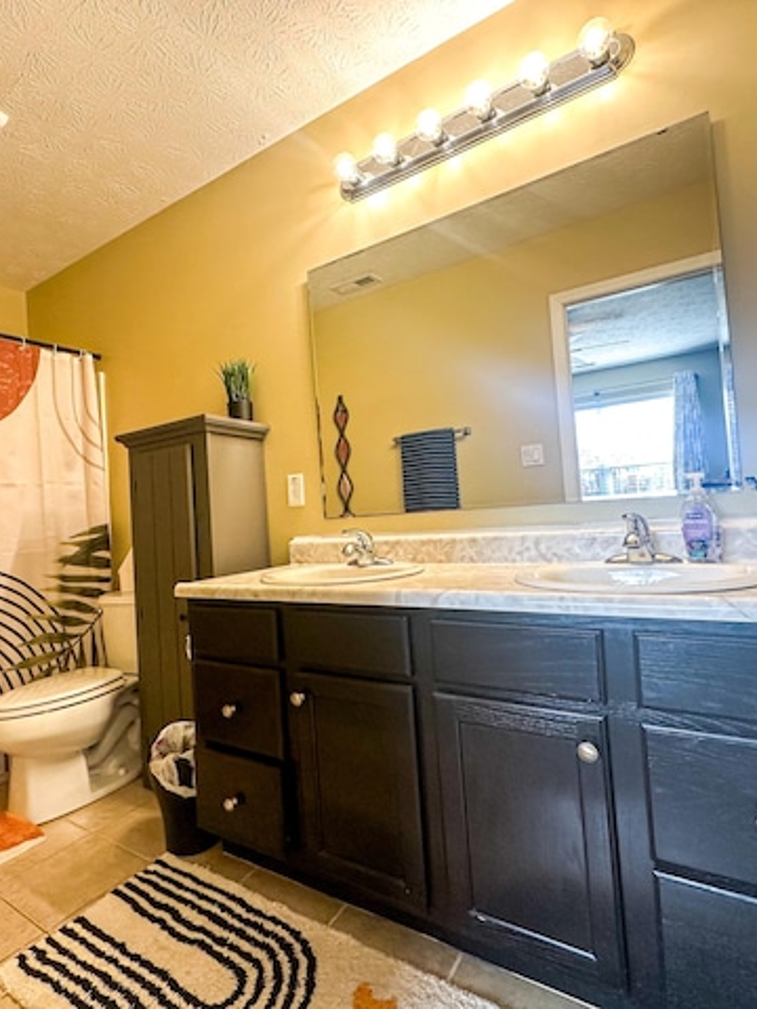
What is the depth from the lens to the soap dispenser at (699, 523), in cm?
123.1
